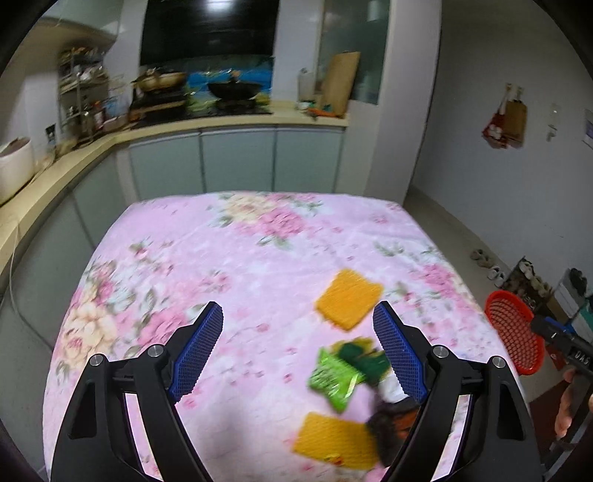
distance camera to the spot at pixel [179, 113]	0.946 m
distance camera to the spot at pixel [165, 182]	0.971 m
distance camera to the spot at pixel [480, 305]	1.133 m
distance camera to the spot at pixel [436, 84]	1.568 m
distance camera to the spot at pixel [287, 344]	0.238 m
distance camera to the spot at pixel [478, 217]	1.626 m
